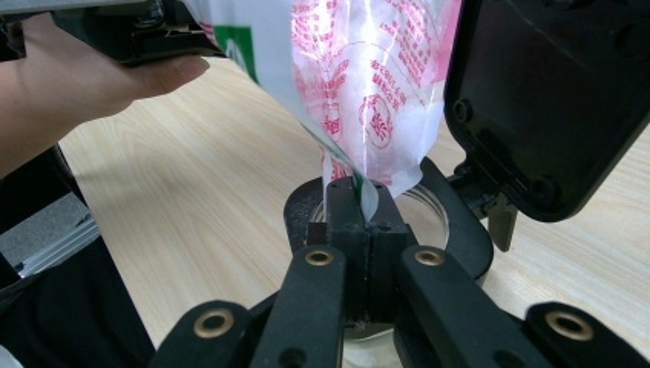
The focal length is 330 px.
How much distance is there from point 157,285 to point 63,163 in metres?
0.254

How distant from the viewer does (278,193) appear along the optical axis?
0.909 feet

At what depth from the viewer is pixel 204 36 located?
0.171 m

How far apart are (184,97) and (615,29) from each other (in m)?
0.432

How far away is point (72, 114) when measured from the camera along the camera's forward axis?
8.15 inches

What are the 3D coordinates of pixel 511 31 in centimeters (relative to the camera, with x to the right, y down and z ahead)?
(6.0, -4.9, 10.6)

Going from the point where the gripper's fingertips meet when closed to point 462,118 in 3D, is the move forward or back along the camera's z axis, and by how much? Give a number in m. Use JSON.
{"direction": "forward", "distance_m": 0.030}

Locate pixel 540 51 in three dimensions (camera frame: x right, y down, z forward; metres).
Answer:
(0.064, -0.039, 0.097)

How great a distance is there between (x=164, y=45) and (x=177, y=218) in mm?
159

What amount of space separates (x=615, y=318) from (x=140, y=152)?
0.410 metres

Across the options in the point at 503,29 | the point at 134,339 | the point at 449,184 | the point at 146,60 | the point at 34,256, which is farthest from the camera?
the point at 34,256

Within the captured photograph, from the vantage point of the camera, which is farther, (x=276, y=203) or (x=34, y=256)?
(x=34, y=256)

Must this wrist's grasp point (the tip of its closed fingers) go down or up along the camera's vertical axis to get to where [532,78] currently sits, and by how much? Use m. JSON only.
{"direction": "up", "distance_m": 0.039}

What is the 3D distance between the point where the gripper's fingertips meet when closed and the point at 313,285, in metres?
0.052

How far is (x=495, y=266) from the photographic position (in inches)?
7.80

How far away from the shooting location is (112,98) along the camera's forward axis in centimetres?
19.1

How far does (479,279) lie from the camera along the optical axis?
116 millimetres

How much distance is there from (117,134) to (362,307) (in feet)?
1.367

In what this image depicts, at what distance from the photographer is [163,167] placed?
0.334 metres

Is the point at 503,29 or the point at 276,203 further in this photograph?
the point at 276,203

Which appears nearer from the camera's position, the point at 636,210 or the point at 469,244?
the point at 469,244

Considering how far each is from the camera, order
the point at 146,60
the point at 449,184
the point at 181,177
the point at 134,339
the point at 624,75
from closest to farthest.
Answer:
the point at 624,75, the point at 449,184, the point at 146,60, the point at 134,339, the point at 181,177

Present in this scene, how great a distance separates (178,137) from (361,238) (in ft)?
1.106

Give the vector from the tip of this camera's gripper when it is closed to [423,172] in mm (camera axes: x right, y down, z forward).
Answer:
(35, -11, 35)

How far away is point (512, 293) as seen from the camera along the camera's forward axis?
186 millimetres

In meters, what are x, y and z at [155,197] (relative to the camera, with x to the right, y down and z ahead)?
(-0.156, 0.012, 0.306)

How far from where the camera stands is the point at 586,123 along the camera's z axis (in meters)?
0.089
